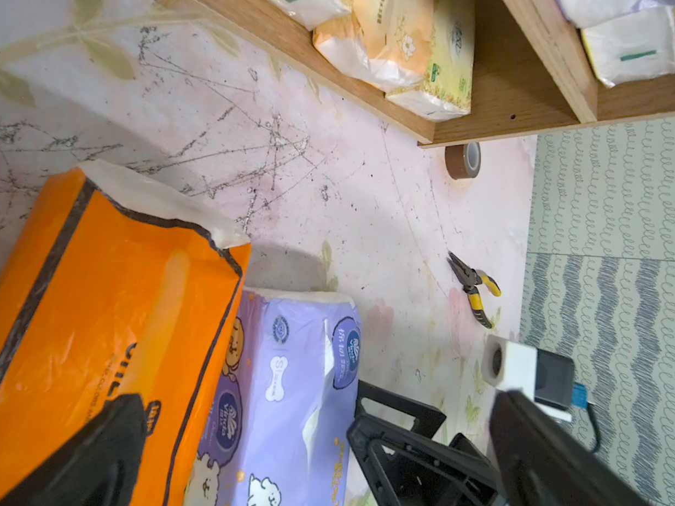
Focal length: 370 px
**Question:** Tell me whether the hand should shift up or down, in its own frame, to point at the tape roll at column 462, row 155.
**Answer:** You'd move down.

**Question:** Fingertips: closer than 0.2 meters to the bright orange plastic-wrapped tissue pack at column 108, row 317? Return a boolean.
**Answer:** true

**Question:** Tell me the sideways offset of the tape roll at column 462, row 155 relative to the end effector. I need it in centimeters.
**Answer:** Around 18.6 centimeters to the right.

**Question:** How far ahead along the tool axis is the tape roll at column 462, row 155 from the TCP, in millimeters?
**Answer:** 389 millimeters in the pointing direction.

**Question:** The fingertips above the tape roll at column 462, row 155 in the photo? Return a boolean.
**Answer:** False.

